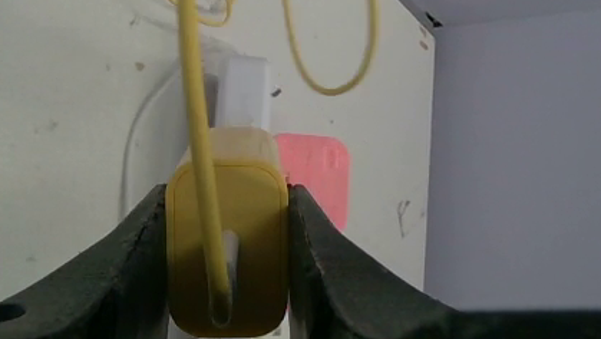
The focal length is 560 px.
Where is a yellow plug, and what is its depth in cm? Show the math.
Location: (247, 161)
Edges: (167, 232), (286, 232)
Size in the image = 286 - 167 = 119 px
True size ≈ 2.6 cm
Distance = focal length × true size / size in the image = 560 × 2.6 / 119 = 12.2 cm
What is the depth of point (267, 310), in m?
0.124
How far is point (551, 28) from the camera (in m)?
0.780
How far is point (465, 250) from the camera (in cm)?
76.5
